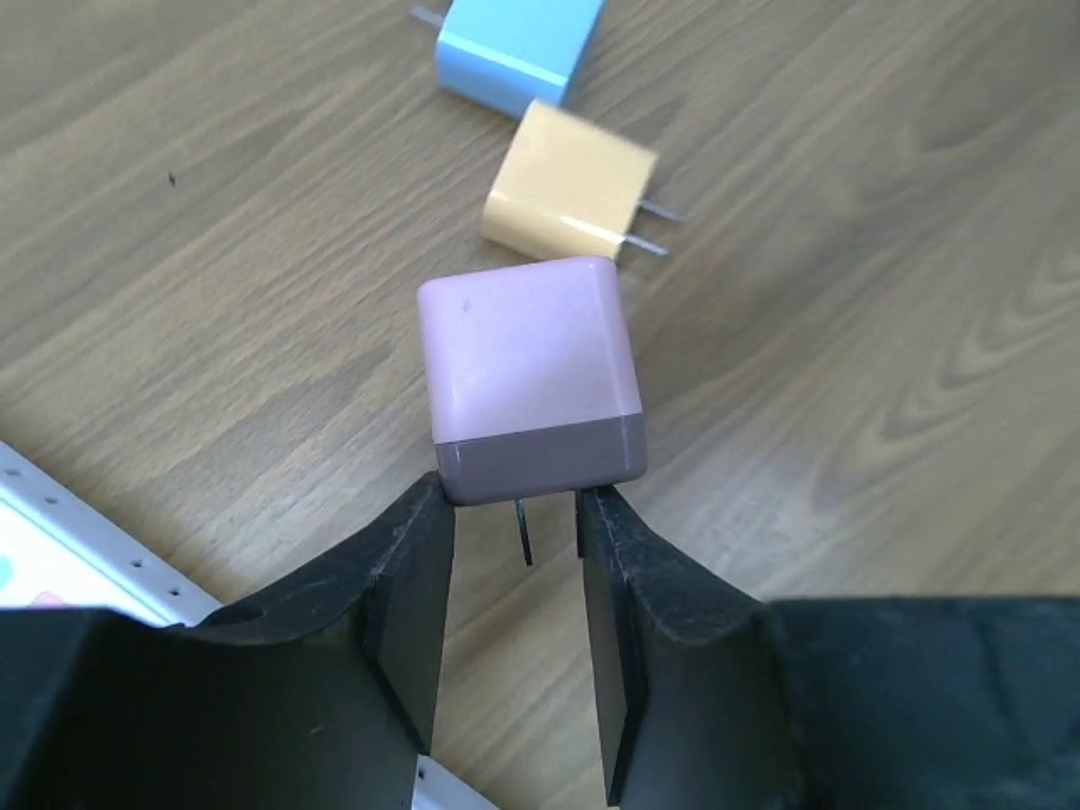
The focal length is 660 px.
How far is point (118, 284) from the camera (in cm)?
20.4
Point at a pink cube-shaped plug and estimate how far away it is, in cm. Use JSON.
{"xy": [530, 378], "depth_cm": 12.1}
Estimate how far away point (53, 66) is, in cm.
21.1
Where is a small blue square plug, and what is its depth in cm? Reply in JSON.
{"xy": [517, 53], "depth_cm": 19.8}
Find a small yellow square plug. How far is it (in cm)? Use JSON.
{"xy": [569, 178], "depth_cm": 19.4}
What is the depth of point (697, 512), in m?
0.21
